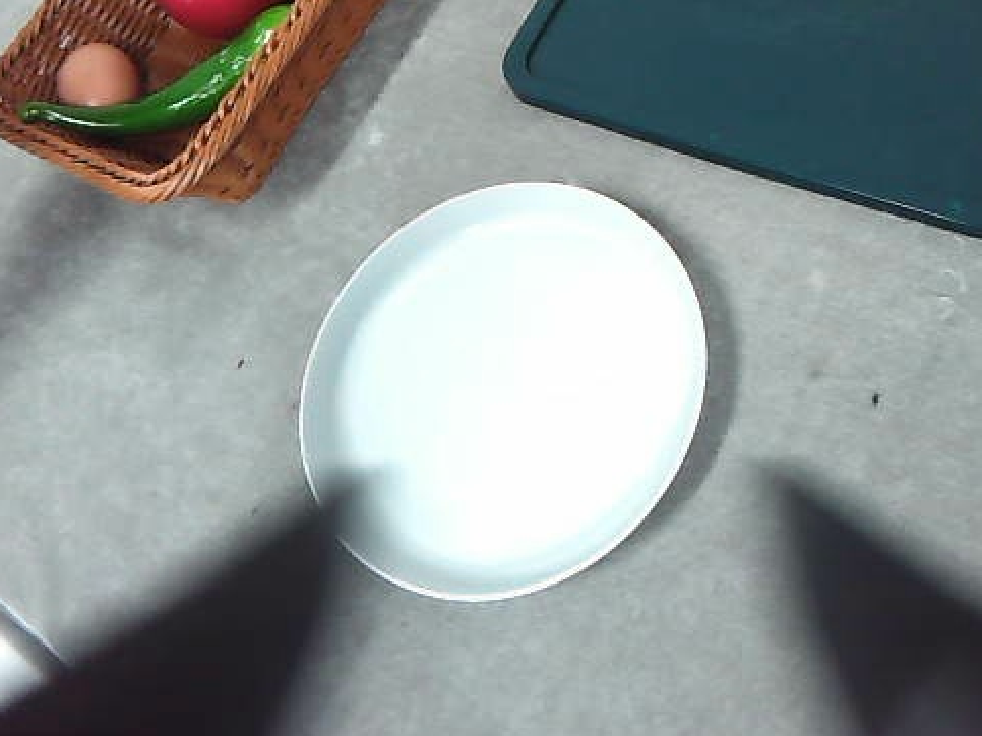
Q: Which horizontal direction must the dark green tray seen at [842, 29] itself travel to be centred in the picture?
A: Left
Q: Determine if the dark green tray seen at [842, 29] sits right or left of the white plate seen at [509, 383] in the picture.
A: Right
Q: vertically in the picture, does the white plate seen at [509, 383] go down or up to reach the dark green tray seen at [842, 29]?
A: Up
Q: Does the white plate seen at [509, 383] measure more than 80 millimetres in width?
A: Yep
